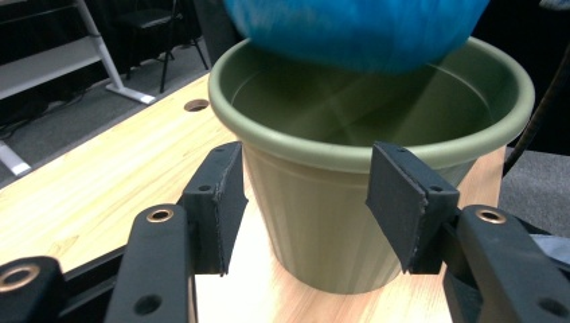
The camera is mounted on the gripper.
Input: Is the surface at [453, 141] at a shallower depth than the counter near [86, 195]? Not visible? Then just say "NOT_FOUND".
Output: Yes.
Input: What depth does the camera see the pot near [323, 222] at? Tell me briefly. Not visible? Then just say "NOT_FOUND".
Output: Close to 0.199 metres.
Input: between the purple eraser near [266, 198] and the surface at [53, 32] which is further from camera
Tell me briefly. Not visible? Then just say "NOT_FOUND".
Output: NOT_FOUND
